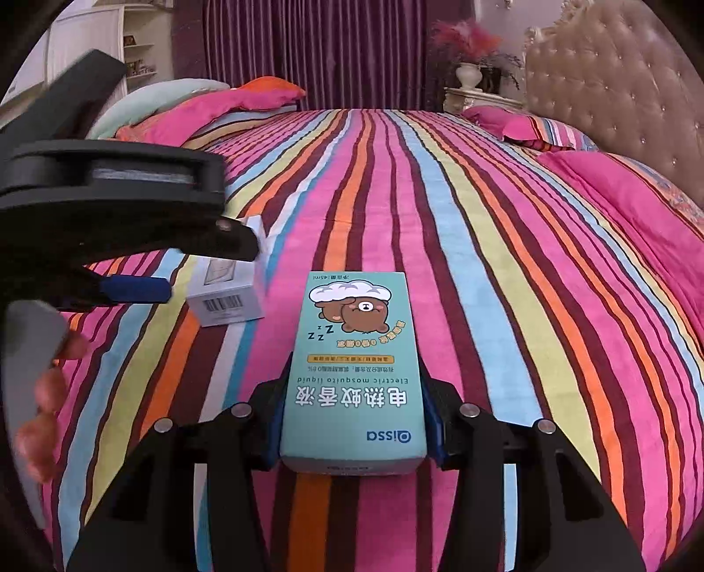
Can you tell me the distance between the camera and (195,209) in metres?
0.080

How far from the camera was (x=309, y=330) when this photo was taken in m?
0.102

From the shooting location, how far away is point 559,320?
0.522 ft

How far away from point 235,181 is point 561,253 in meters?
0.434

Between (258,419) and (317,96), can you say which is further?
(317,96)

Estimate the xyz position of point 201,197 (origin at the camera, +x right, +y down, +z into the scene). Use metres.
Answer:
(-0.054, -0.032, 0.079)

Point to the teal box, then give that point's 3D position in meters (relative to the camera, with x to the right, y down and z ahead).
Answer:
(357, 370), at (0.000, 0.028, 0.091)

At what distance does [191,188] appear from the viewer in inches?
3.03

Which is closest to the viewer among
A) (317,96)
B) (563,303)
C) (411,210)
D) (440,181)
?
(563,303)

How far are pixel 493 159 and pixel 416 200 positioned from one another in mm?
314

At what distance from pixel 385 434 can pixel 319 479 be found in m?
0.055

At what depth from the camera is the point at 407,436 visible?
0.074m

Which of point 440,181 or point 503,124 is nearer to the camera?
point 440,181

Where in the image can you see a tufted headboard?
(616, 79)

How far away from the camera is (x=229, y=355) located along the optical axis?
14.9 cm

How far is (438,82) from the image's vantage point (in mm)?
1807

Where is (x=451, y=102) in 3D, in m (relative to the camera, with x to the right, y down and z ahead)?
(0.621, -1.224, 1.363)

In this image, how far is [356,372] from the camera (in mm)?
90

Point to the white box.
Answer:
(229, 286)

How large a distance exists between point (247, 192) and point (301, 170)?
0.090 meters
